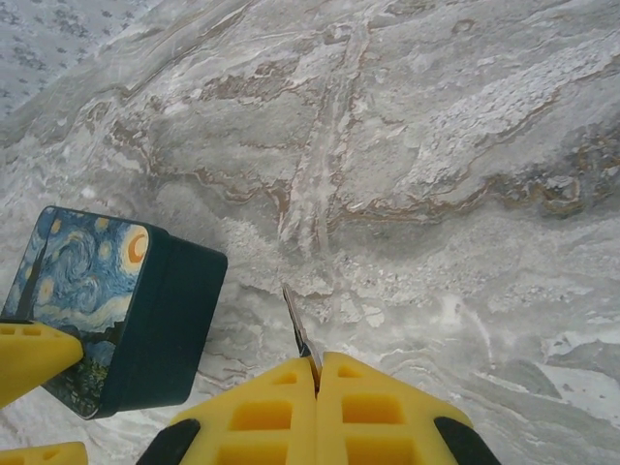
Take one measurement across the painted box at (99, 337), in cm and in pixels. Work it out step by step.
True span ≈ 12.7 cm
Opposite edges: (77, 412), (135, 222)
Span in pixels = sqrt((135 - 77)^2 + (412 - 222)^2) = 199 px
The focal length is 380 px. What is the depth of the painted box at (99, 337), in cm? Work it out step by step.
Distance = focal length * true span / span in pixels = 380 * 12.7 / 199 = 24.3 cm
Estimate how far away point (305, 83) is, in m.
0.324
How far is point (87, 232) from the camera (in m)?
0.291
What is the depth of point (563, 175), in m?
0.205
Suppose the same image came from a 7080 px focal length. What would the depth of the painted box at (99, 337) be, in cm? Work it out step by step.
Distance = focal length * true span / span in pixels = 7080 * 12.7 / 199 = 451.8 cm
